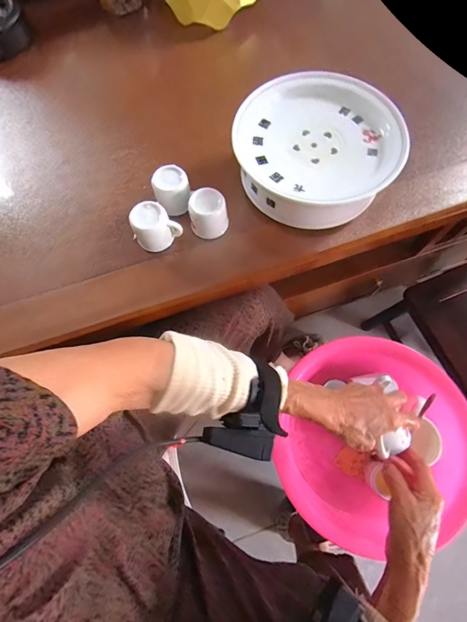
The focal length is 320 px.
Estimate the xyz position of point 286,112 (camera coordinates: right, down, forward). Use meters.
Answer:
(0.077, -0.286, 0.458)

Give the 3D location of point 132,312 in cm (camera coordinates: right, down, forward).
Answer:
(-14.1, 0.2, 44.3)

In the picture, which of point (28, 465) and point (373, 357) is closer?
point (28, 465)

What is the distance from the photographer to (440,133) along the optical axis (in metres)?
0.514

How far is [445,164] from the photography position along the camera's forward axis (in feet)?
1.618

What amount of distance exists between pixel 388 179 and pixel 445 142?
0.209 meters

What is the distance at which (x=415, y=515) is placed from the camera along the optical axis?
34.4 cm

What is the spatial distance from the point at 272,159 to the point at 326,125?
9.8cm

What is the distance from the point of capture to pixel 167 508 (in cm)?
38.6

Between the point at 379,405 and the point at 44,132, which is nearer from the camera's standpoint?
the point at 379,405

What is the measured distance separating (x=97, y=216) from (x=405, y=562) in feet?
1.918

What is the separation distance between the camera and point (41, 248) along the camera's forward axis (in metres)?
0.468

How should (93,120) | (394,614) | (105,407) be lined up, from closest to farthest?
(105,407) → (394,614) → (93,120)

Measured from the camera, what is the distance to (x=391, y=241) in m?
0.487

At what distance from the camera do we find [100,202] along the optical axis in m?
0.498

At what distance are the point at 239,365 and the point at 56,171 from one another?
0.460 m

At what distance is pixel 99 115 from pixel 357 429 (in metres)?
0.649

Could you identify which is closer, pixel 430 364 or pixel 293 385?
pixel 293 385

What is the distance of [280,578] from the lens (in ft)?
1.408

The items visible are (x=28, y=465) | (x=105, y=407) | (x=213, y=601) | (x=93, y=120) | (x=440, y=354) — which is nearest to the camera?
(x=28, y=465)

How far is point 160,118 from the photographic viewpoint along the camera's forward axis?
21.99 inches

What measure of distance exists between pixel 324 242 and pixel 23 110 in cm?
57.6

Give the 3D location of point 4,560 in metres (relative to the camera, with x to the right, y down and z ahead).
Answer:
(-0.098, 0.107, 0.136)
